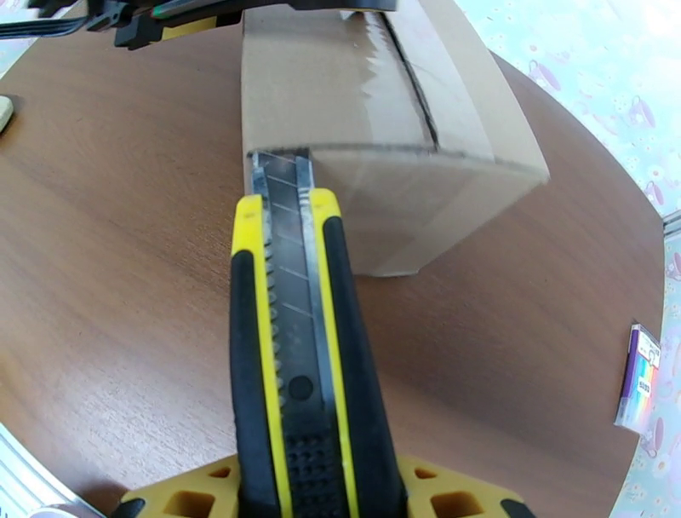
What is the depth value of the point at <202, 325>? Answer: about 256 millimetres
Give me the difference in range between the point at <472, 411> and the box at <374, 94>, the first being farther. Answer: about 168 millimetres
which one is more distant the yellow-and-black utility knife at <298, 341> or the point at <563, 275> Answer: the point at <563, 275>
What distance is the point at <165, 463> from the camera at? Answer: about 229 millimetres
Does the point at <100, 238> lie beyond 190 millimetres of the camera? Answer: yes
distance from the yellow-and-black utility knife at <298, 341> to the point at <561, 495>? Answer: about 402 millimetres
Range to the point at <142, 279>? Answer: about 255 millimetres
